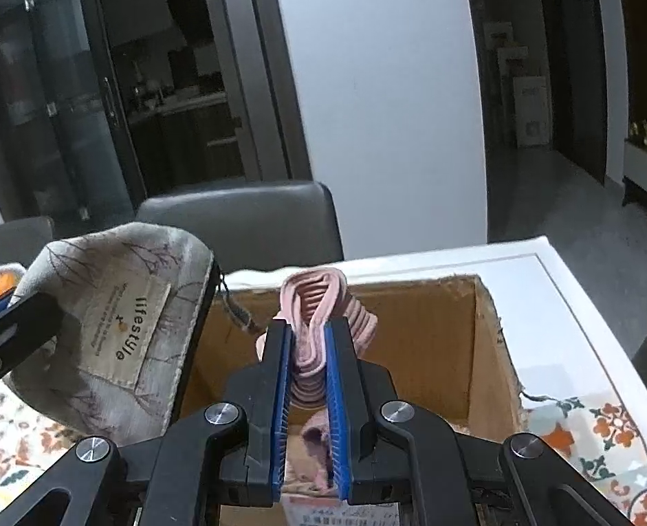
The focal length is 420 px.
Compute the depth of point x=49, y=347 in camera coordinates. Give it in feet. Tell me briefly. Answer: Relative to the camera, point x=49, y=347 sits at a depth of 0.5 ft.
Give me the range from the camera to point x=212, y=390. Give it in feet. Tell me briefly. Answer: From the viewpoint of this photo, point x=212, y=390 is 1.2 ft away.
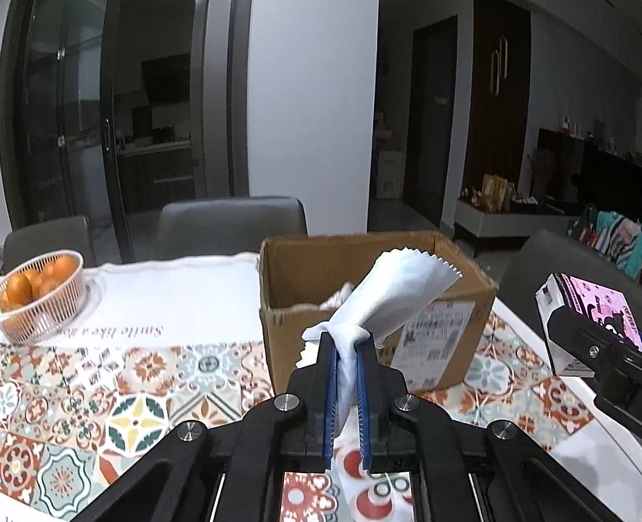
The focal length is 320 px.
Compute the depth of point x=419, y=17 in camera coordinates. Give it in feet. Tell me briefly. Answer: Relative to the camera, point x=419, y=17 sits at a depth of 8.5 ft.
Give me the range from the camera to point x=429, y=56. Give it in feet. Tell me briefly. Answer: From the viewpoint of this photo, point x=429, y=56 is 8.8 ft away.
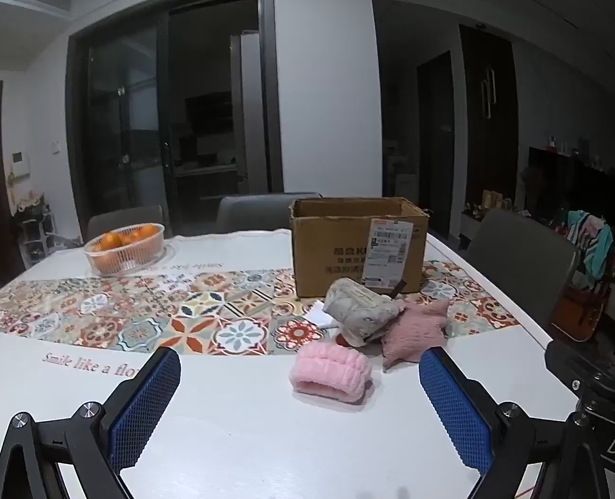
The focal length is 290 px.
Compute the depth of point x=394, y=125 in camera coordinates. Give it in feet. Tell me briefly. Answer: Relative to the camera, point x=394, y=125 sits at a depth of 12.4 ft.
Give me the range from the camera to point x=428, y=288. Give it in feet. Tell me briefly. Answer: From the viewpoint of this photo, point x=428, y=288 is 1.8 ft away.
